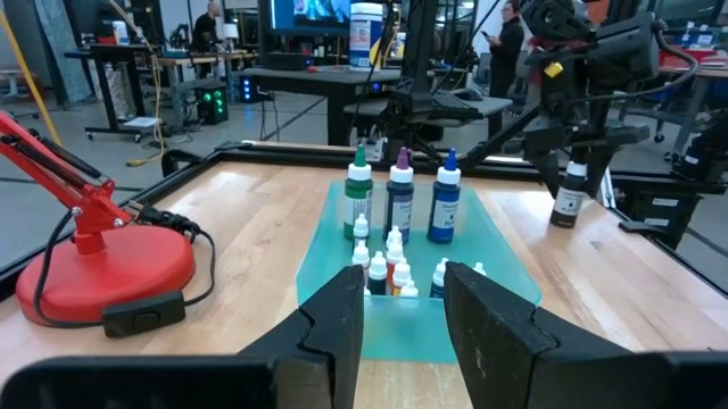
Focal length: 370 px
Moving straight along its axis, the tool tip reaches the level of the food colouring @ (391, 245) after 25.4 centimeters.
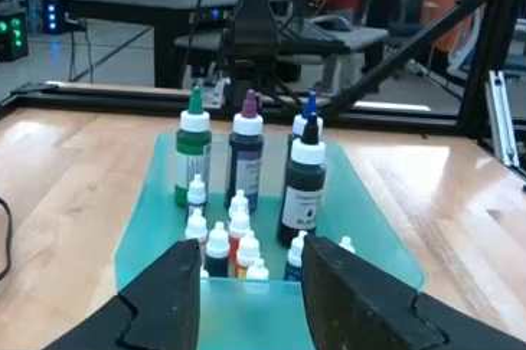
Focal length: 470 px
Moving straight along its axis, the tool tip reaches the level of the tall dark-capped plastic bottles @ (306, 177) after 24.9 centimeters.
